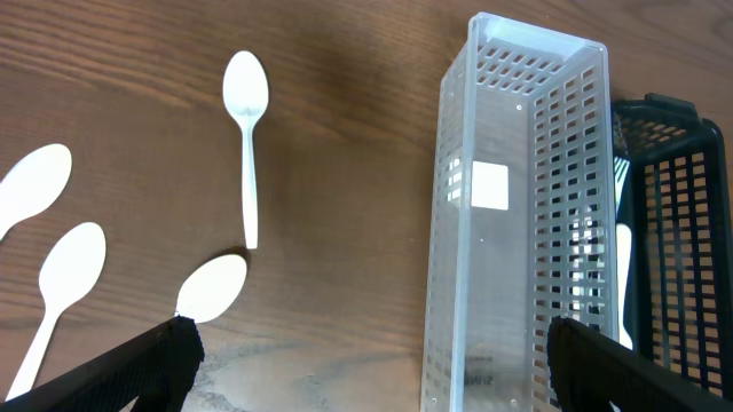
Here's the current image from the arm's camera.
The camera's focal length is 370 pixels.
How big is the gap between the gripper tips and the white plastic spoon located at (34, 182)? Reply in plain English.
Right now, the white plastic spoon located at (34, 182) is 0.318 meters from the gripper tips.

